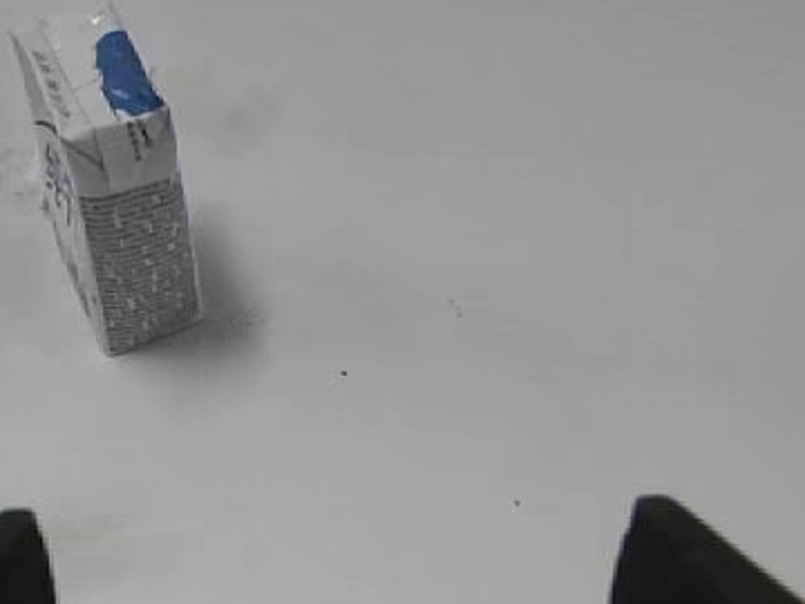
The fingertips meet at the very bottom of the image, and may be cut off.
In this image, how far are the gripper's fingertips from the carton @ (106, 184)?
24.4 cm

